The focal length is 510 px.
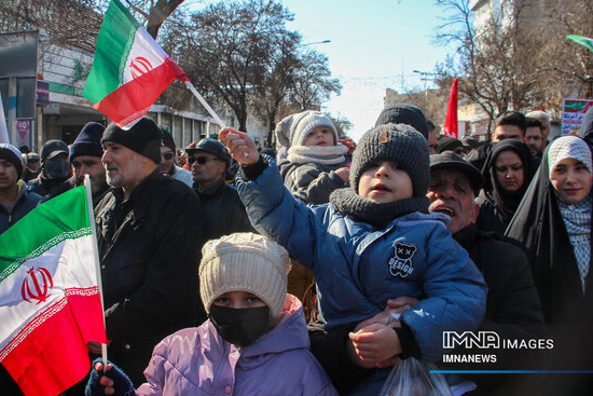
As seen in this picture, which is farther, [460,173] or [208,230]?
[208,230]

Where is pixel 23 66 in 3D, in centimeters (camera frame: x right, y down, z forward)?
(-322, -155, 579)

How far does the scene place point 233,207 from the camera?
3.71 m

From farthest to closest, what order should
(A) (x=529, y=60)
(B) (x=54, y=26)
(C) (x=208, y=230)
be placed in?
(A) (x=529, y=60)
(B) (x=54, y=26)
(C) (x=208, y=230)

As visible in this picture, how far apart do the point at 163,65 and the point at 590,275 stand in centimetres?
251

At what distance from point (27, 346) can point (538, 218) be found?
2659 mm

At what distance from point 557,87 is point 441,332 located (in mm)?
19480

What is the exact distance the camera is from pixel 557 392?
2.44m

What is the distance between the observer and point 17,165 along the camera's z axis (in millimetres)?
4167

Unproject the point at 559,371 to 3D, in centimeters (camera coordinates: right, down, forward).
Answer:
(118, 78, 240)

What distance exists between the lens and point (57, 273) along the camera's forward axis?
2243mm

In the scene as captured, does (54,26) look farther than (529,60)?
No

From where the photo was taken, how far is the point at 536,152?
5.91 metres

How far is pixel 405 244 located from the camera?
6.01ft

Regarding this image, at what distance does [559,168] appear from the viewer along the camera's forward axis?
2888mm

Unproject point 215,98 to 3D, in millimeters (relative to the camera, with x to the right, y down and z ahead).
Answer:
(-3796, -4620, 23415)

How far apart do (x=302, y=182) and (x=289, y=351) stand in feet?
5.49

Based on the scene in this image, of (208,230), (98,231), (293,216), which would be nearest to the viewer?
(293,216)

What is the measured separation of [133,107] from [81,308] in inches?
41.0

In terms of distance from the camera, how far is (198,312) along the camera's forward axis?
3.26 metres

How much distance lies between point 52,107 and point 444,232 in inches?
1222

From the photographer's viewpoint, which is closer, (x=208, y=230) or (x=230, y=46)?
(x=208, y=230)

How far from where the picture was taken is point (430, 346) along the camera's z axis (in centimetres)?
175
